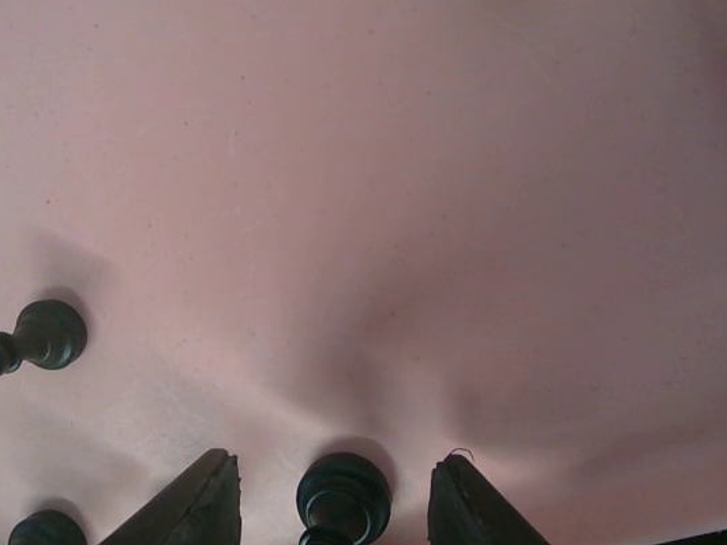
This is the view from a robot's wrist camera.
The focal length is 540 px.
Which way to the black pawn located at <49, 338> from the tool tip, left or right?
Left

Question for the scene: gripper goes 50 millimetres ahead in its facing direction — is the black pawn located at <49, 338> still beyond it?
No

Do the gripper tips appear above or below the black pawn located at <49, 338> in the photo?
Below

